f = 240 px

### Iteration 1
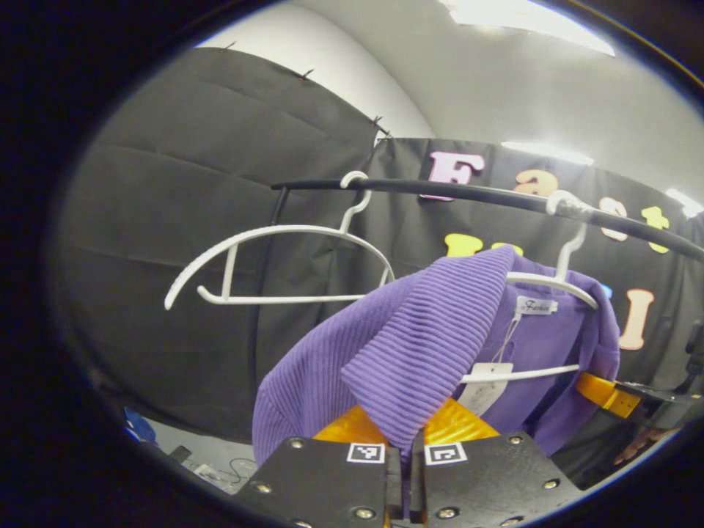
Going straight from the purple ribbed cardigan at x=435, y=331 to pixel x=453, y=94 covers 320 centimetres.
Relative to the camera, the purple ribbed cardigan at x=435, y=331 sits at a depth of 10 centimetres.
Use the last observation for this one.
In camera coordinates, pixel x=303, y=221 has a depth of 111 centimetres.
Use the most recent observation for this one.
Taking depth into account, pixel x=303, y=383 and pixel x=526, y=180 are 135 centimetres apart.

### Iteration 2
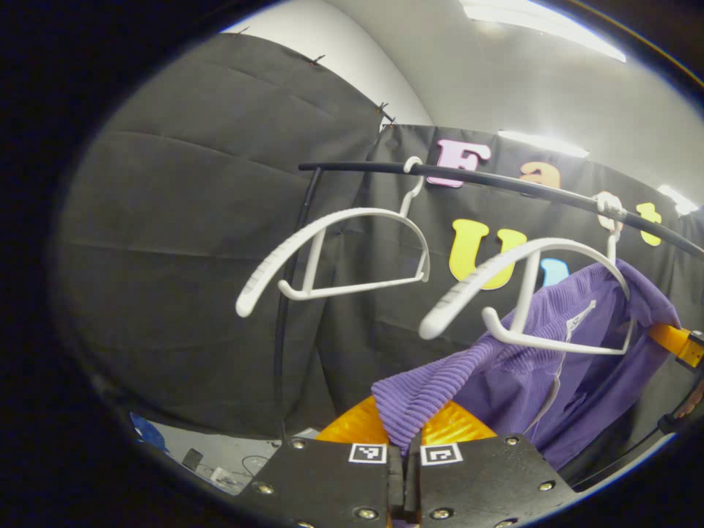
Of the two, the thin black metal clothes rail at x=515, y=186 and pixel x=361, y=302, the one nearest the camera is the thin black metal clothes rail at x=515, y=186.
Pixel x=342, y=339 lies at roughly 114 centimetres from the camera.
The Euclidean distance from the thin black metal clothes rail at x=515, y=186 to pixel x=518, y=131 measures 357 centimetres.
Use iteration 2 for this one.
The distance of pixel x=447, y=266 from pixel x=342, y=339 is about 67 centimetres.
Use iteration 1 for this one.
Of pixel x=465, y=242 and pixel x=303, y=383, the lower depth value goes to pixel x=303, y=383.
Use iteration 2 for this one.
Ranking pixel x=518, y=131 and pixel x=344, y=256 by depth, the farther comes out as pixel x=518, y=131.
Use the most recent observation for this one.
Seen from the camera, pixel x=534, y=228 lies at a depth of 86 centimetres.
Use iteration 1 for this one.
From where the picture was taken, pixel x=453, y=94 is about 193 centimetres away.
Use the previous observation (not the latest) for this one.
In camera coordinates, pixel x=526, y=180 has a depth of 91 centimetres.
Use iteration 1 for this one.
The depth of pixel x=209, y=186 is 75 centimetres.
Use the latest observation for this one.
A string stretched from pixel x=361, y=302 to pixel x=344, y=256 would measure 28 centimetres.
